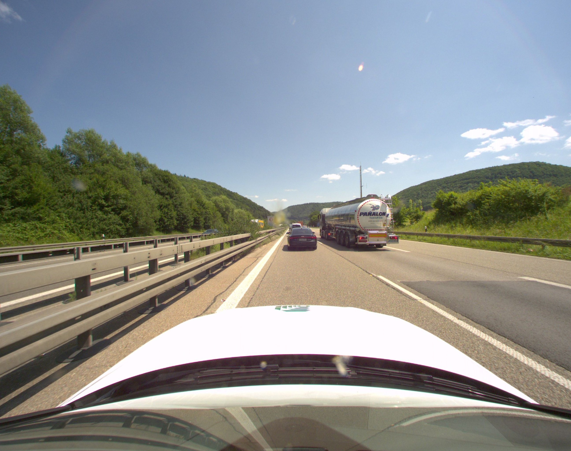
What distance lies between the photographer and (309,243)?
1250cm

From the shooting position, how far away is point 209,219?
203 feet

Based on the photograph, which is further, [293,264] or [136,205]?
[136,205]

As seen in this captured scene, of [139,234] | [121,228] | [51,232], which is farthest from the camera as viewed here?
[139,234]

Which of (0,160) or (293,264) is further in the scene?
(0,160)

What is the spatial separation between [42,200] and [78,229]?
4.23 metres

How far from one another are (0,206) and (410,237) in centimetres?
3830

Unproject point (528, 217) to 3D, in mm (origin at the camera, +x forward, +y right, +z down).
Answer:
(15297, 17127, -444)

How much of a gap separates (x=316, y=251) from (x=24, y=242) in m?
26.0

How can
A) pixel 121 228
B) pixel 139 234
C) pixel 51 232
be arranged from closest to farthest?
pixel 51 232 → pixel 121 228 → pixel 139 234

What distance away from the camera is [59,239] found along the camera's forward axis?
2210 cm

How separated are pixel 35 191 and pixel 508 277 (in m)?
33.9

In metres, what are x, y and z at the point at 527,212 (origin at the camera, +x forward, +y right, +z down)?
(15.54, 17.35, -0.87)

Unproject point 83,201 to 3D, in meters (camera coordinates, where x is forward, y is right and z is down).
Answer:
(25.53, -24.60, -2.68)

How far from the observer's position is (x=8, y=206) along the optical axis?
1997 cm

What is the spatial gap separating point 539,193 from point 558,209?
73.3 inches

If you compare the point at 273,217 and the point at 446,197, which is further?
the point at 273,217

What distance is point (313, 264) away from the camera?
8.33 metres

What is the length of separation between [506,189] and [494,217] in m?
2.25

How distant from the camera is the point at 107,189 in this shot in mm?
29663

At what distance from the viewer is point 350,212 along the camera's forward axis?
13753 mm

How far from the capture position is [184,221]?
46577 millimetres

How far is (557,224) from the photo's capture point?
12867mm
